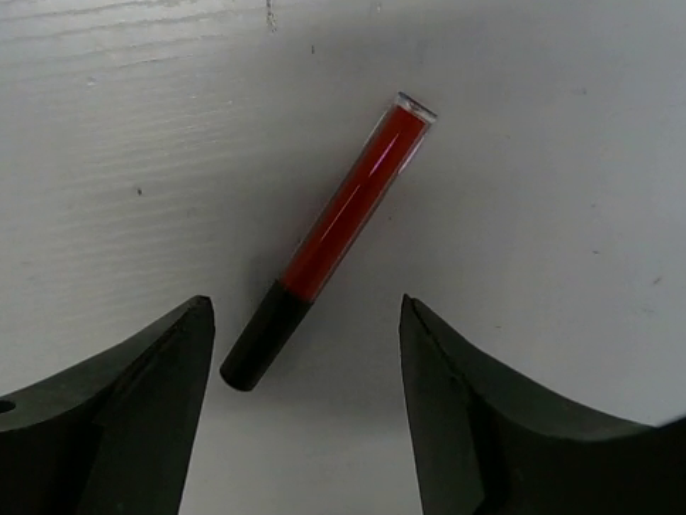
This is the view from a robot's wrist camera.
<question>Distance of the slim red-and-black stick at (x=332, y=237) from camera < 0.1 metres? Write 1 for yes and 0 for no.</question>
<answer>0</answer>
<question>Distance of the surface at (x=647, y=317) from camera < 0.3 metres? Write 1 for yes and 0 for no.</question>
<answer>1</answer>
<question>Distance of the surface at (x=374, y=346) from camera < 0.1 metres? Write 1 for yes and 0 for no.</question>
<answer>0</answer>
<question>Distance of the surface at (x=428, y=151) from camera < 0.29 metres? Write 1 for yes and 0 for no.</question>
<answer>1</answer>
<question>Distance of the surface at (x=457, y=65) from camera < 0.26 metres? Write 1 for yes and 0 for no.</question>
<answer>1</answer>
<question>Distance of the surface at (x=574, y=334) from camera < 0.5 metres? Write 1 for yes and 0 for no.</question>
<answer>1</answer>
